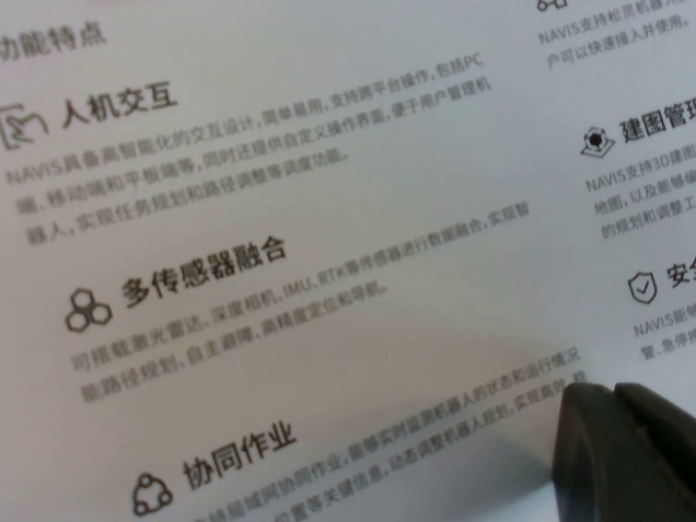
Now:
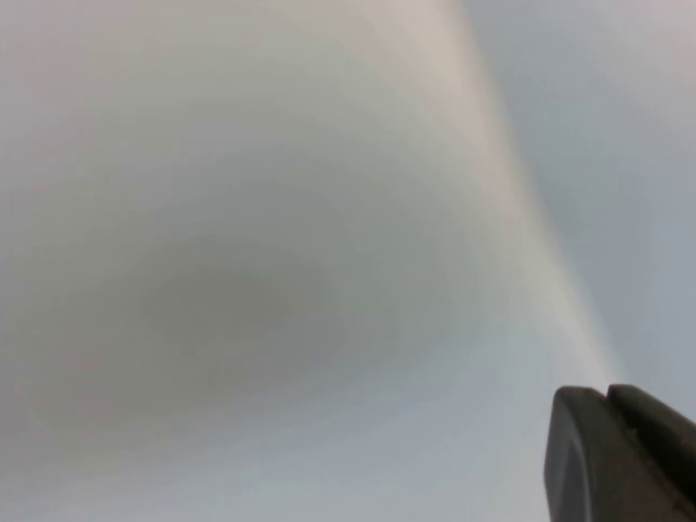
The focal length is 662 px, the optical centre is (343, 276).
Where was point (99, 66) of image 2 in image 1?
out of view
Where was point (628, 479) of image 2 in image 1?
on the gripper
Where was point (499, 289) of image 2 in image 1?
out of view
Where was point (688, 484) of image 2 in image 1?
on the gripper
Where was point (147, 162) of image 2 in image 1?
out of view
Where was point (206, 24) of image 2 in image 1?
out of view
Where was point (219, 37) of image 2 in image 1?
out of view
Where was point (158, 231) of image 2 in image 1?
out of view
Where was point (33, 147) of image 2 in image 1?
out of view
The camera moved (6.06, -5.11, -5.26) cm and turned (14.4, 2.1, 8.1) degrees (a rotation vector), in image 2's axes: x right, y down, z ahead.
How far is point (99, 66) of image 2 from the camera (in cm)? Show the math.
Match in image 1: out of view, so can't triangulate
Depth by eye ≈ 20.5 cm
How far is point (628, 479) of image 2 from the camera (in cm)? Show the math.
Match in image 1: it moves with the camera, so can't triangulate
Depth by eye ≈ 8.1 cm
